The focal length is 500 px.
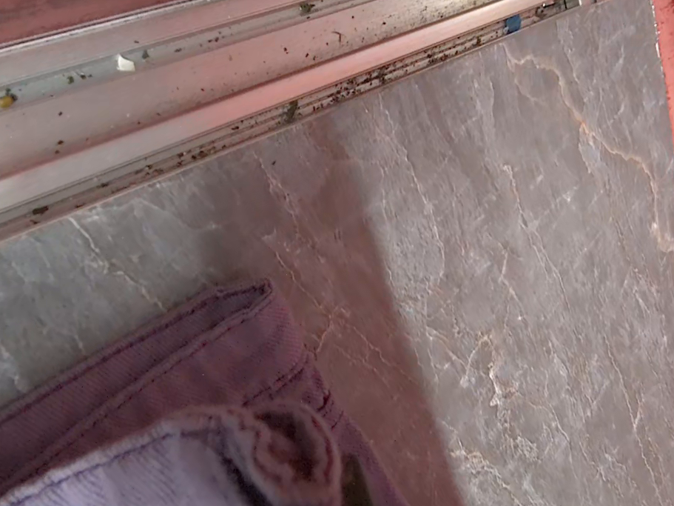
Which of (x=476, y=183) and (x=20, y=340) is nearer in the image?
(x=20, y=340)

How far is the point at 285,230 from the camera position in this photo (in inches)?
7.55

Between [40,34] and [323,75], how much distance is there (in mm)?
111

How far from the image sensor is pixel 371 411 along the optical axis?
223 mm

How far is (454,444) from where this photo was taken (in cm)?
25.3

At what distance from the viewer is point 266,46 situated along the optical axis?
0.749 ft

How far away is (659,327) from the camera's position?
348 millimetres

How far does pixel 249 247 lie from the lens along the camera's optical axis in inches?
7.25

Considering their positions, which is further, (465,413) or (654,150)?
(654,150)

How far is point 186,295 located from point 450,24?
17.9 centimetres

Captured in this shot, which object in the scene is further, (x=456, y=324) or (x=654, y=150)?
(x=654, y=150)

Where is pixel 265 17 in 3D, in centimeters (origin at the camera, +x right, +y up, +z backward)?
(-3.4, 10.5, -22.7)

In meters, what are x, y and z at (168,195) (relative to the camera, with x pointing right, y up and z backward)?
(-0.058, 0.019, -0.166)

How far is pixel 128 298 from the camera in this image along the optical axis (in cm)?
16.3

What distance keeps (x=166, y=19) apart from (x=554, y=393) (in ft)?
0.886

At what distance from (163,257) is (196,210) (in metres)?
0.019

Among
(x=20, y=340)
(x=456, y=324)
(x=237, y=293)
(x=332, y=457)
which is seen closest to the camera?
(x=332, y=457)

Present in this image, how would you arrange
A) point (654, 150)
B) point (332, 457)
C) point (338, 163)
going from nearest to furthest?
point (332, 457), point (338, 163), point (654, 150)

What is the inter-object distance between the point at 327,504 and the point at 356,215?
13.6cm

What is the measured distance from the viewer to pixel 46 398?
0.496 feet

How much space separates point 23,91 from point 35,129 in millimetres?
16

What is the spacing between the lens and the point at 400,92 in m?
0.214

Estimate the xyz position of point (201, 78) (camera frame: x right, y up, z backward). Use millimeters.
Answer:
(-61, 73, -214)
